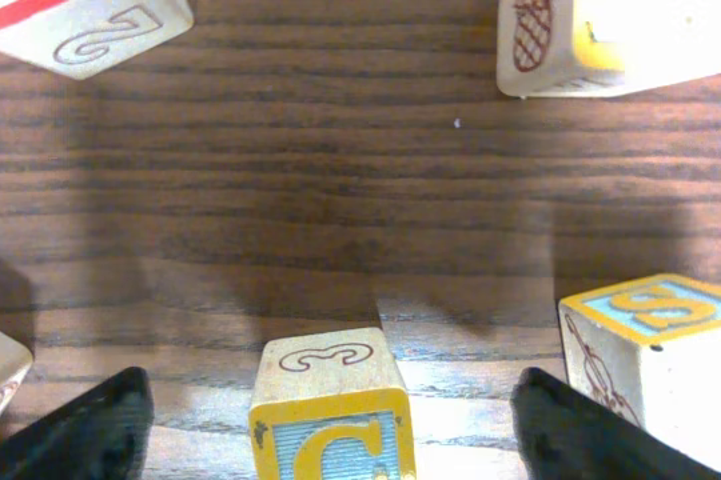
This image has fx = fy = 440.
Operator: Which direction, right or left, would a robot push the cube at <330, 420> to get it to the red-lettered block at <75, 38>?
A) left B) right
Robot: A)
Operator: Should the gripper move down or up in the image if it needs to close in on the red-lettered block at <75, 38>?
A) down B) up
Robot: B)
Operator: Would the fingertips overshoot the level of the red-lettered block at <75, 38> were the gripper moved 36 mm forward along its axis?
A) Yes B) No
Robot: A)
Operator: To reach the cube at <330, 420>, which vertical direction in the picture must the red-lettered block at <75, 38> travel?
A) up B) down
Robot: B)
